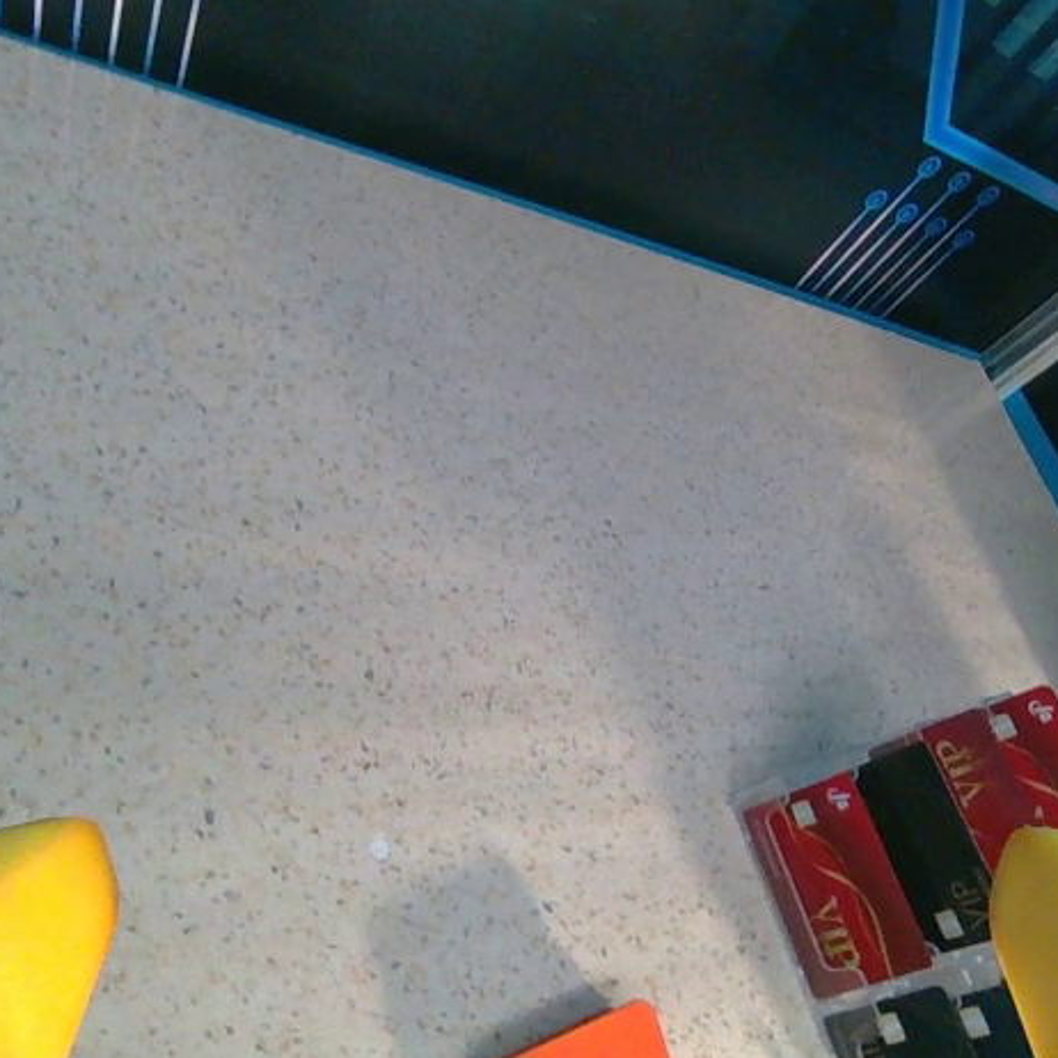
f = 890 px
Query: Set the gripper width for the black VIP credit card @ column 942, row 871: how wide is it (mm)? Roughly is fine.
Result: Approximately 35 mm.
